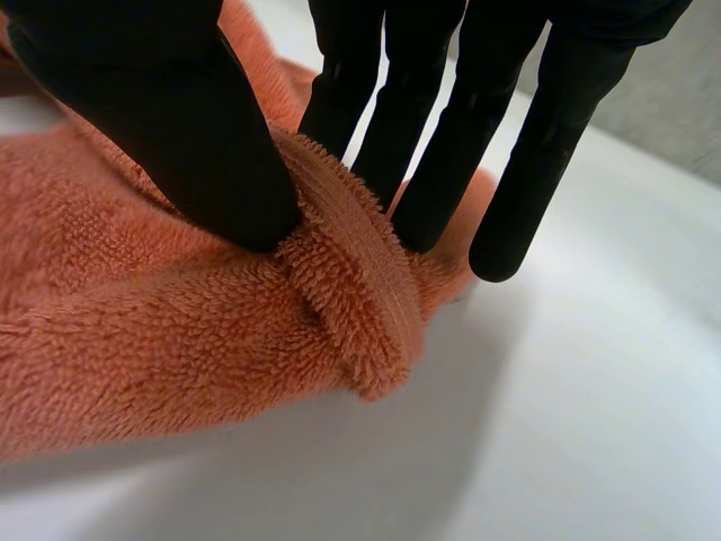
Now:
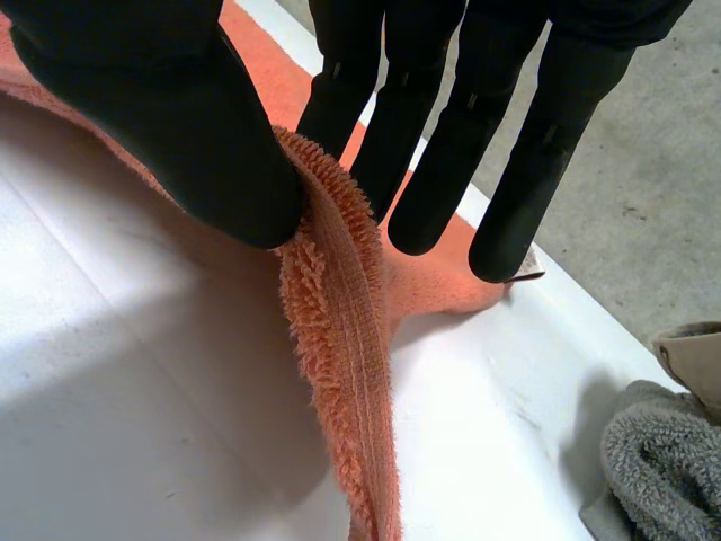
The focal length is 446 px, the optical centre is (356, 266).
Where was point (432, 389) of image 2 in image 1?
[599, 308]
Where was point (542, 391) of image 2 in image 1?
[716, 299]
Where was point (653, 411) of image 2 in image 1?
out of view
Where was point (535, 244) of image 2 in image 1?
[657, 163]
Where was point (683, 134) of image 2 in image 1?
out of view
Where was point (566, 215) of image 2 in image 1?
[688, 123]
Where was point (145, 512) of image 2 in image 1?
[396, 422]
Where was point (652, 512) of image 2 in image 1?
out of view
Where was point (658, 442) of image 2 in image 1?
out of view
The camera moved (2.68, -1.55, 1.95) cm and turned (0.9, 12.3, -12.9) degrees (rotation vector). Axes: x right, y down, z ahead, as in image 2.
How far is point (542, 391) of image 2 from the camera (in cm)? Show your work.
In image 1: (716, 299)
Lens distortion: small
Corrected for the turn = (716, 299) rotated by (-0.9, -12.3, 12.9) degrees = (566, 361)
Parallax in y = 361 − 391 = -30 px
Pixels from centre = 361 − 266 = 95 px
Depth = (focal length × move down − pixels from centre × move ahead) ÷ parallax = (446 × (-1.55) − 95 × 1.95) ÷ (-30) = (-691.3 − 185.25) ÷ (-30) = -876.55 ÷ (-30) = 29.2 cm
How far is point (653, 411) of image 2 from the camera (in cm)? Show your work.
In image 1: out of view, so can't triangulate
Depth by eye ≈ 20.9 cm
